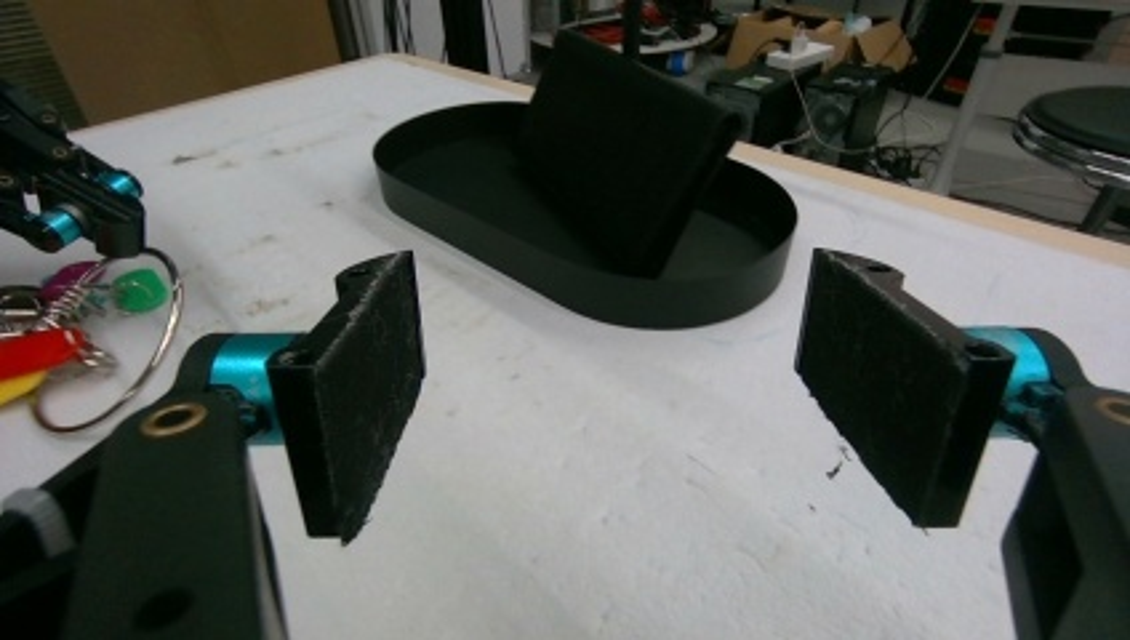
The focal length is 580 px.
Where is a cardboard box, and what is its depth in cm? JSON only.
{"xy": [880, 46], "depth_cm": 217.9}
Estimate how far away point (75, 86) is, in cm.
163.0
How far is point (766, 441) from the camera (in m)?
0.228
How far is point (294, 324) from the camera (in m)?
0.293
